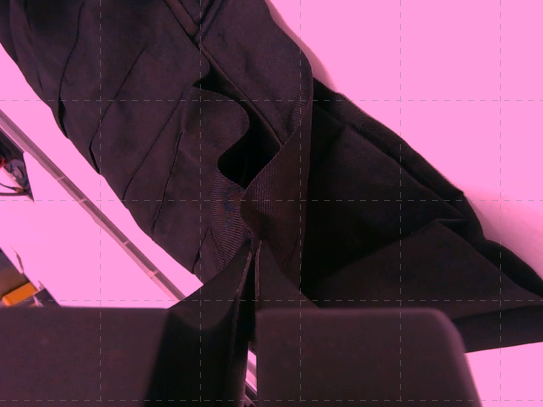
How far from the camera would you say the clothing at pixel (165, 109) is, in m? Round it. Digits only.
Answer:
0.26
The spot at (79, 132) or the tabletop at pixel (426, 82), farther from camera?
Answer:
spot at (79, 132)
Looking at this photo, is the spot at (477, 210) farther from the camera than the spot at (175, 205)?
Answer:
no
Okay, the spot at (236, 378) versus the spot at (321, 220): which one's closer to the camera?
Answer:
spot at (236, 378)
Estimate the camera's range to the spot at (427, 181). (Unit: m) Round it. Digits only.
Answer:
0.17
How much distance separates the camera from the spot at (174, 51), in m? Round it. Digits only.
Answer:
0.23
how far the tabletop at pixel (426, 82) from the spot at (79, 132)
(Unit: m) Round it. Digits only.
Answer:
0.32
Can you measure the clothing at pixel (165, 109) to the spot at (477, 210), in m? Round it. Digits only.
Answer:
0.22
